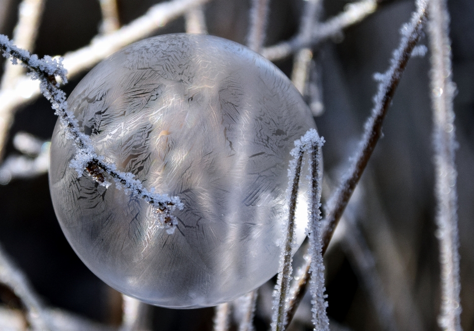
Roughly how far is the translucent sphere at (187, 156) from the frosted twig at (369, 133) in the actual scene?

roughly 3.4 centimetres

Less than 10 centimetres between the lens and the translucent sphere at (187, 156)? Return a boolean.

true

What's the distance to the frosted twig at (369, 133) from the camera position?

roughly 9.2 centimetres

